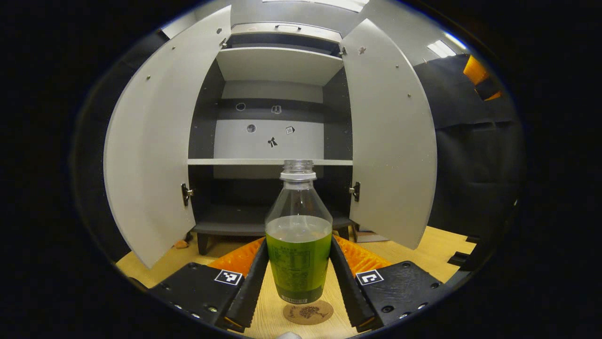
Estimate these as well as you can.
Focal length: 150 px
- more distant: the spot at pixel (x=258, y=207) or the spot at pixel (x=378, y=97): the spot at pixel (x=258, y=207)
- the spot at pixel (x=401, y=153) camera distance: 25.6 centimetres
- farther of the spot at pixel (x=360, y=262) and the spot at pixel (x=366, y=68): the spot at pixel (x=366, y=68)
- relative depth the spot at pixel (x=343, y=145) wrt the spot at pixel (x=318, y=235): 39.0 centimetres
